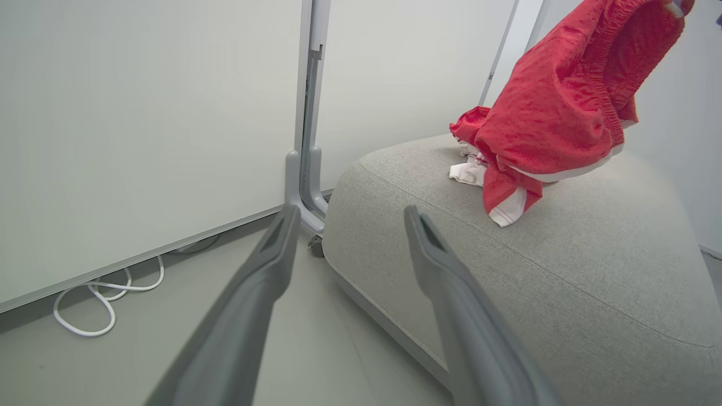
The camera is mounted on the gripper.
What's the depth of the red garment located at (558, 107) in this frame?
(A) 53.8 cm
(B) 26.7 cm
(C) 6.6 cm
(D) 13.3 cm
B
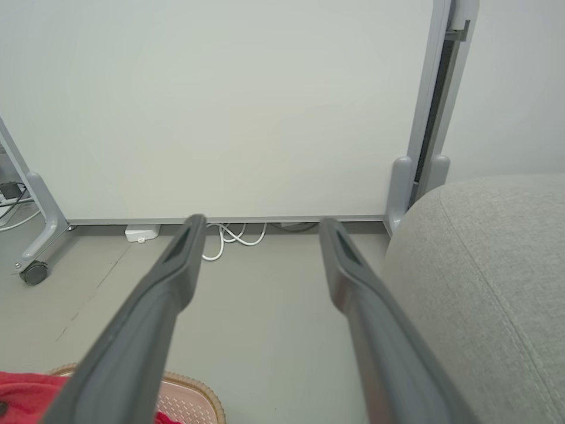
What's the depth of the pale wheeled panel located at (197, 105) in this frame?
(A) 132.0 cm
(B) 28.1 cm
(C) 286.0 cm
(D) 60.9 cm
D
